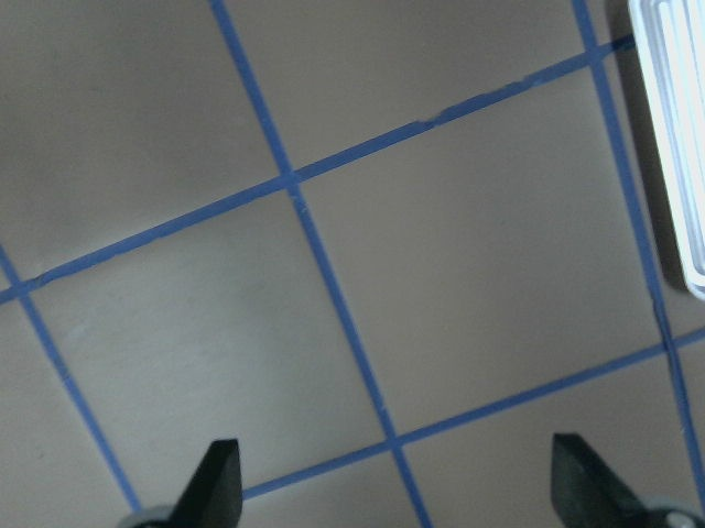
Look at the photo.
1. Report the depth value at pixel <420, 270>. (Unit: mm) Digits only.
410
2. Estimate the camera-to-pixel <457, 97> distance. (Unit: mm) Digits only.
380
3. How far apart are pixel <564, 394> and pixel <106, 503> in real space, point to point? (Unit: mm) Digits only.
418
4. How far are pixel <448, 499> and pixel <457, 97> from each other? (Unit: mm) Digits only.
345
